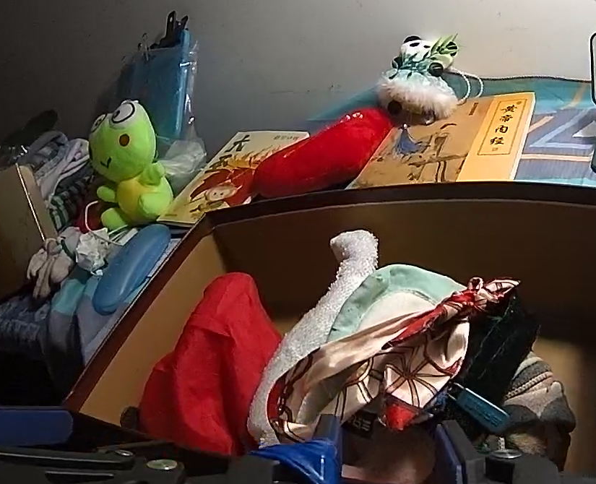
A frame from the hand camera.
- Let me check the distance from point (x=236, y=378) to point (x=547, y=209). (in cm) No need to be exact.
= 23
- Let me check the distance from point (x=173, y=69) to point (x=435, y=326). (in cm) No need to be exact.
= 68
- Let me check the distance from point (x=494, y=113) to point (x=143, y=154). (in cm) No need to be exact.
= 48
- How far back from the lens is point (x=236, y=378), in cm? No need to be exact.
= 34
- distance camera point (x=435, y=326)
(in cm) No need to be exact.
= 27
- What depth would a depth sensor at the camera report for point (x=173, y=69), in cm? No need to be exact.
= 81
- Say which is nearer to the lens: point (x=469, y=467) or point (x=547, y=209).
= point (x=469, y=467)
